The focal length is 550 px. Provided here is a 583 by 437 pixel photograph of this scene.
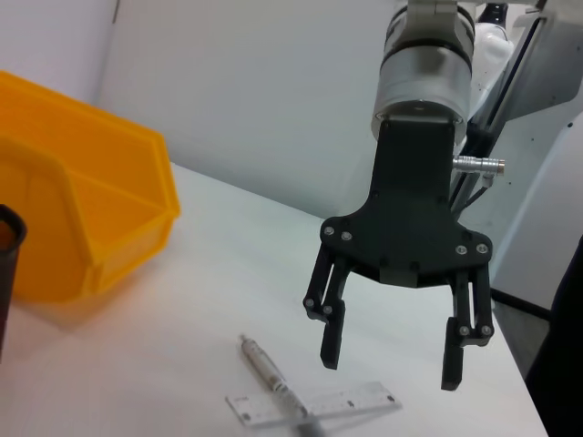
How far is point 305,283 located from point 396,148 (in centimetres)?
29.0

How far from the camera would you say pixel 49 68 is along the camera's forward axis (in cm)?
68.5

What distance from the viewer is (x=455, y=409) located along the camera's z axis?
1.525ft

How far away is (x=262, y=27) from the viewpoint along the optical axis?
2.560 ft

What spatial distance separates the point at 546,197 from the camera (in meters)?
2.664

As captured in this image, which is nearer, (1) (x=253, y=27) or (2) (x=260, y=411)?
(2) (x=260, y=411)

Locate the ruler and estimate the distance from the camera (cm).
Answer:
[314, 402], 39.6 cm

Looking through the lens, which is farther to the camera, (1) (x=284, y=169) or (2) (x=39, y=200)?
(1) (x=284, y=169)

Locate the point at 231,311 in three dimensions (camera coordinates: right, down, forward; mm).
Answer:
(-47, 80, 488)

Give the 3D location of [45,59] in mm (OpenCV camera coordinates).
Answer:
(-286, -192, 668)

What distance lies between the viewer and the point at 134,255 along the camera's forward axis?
0.438 m

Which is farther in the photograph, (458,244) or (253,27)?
(253,27)

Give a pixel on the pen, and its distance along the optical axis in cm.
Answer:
(265, 365), 41.6 cm

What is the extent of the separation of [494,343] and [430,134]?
369 mm

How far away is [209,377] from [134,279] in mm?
132

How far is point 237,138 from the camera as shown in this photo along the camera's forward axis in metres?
0.831

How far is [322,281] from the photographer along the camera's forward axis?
1.047ft

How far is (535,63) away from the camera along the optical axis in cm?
180.3

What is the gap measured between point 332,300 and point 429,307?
1.172 ft
